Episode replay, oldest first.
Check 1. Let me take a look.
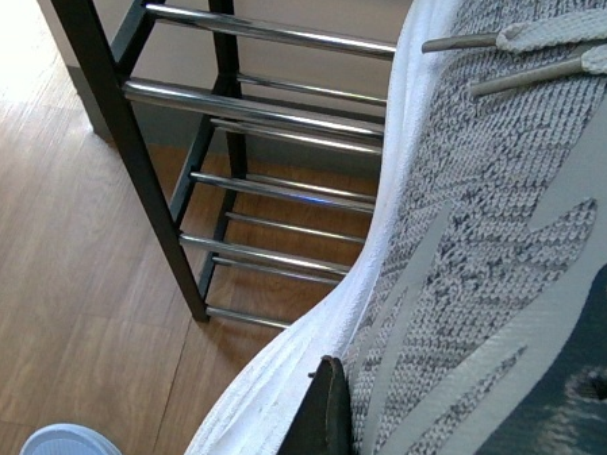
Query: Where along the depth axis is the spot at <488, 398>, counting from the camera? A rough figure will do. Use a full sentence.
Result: The camera is separated from the spot at <488, 398> by 3 inches.
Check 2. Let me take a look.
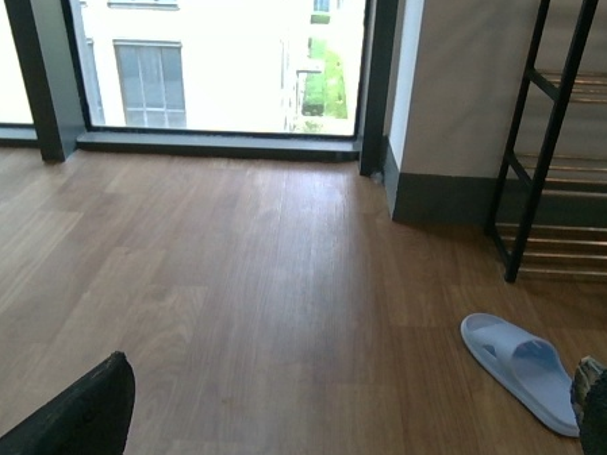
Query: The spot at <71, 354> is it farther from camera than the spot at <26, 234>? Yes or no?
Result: no
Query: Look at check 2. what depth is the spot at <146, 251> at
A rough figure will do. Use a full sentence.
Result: The spot at <146, 251> is at a depth of 43 inches.
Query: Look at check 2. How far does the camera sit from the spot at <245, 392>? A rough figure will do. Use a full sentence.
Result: The distance between the lens and the spot at <245, 392> is 30 inches.
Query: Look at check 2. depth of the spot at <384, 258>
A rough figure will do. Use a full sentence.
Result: The range from the camera to the spot at <384, 258> is 42 inches.
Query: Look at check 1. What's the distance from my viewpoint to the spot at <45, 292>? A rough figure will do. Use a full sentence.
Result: The z-distance from the camera to the spot at <45, 292> is 26 inches.
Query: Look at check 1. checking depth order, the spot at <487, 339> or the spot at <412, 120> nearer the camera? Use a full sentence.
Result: The spot at <487, 339> and the spot at <412, 120> differ in depth, and the closer of them is the spot at <487, 339>.
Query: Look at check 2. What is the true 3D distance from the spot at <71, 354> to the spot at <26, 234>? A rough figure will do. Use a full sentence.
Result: As the crow flies, the spot at <71, 354> to the spot at <26, 234> is 17 inches.
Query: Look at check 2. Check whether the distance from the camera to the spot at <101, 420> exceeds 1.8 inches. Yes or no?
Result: yes
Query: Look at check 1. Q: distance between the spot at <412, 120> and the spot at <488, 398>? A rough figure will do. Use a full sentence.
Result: The distance of the spot at <412, 120> from the spot at <488, 398> is about 3 inches.
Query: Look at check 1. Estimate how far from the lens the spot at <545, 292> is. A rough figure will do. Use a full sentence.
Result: From the lens, the spot at <545, 292> is about 3 inches away.
